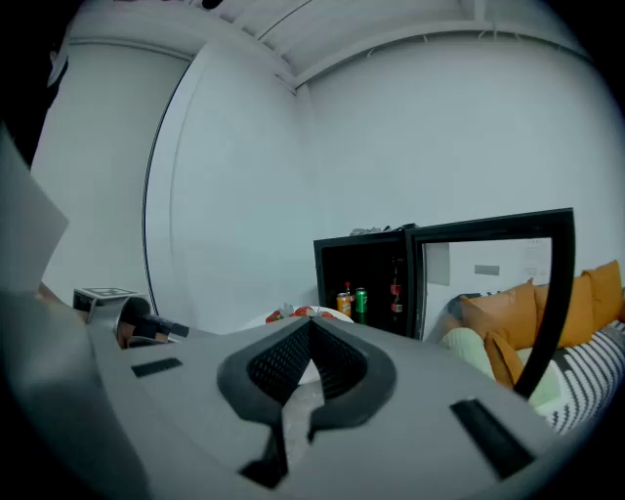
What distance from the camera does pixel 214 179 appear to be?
0.559m

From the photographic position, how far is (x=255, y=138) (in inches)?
28.44

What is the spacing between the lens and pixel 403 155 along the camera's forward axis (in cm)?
69.5

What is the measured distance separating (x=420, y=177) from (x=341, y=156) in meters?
0.529

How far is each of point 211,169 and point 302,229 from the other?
62.0 cm

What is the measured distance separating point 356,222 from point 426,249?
0.606 m

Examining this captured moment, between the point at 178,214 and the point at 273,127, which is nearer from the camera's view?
the point at 178,214

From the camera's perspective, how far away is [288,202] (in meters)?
0.896

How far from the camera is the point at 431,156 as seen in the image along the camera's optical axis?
0.605 meters

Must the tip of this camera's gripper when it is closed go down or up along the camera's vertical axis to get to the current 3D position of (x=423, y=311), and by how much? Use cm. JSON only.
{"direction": "down", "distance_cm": 12.4}

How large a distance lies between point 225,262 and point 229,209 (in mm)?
242

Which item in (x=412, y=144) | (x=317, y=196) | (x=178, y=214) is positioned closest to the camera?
(x=178, y=214)

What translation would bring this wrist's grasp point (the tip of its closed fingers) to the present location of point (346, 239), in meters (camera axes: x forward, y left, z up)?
(0.422, -0.126, 0.082)

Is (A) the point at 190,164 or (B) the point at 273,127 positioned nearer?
(A) the point at 190,164

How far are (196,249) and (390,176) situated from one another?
1.044 m

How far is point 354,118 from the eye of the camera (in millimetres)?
823

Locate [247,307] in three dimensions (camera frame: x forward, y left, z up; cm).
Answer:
(64.1, 31.4, -28.3)

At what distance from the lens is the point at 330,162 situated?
0.968 metres

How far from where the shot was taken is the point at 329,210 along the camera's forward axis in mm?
1006

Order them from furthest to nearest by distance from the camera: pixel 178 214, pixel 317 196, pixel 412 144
1. pixel 317 196
2. pixel 412 144
3. pixel 178 214

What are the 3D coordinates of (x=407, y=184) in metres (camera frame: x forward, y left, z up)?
(0.710, -0.529, 0.358)

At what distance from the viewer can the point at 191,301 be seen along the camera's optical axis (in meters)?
0.460

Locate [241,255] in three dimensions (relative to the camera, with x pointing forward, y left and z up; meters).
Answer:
(0.648, 0.334, -0.036)

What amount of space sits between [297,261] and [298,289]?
0.581 ft

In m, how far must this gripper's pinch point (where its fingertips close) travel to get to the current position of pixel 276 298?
0.729

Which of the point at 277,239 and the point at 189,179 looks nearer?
the point at 189,179

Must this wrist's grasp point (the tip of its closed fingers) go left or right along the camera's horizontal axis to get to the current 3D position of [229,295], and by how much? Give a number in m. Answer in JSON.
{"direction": "left", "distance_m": 0.364}
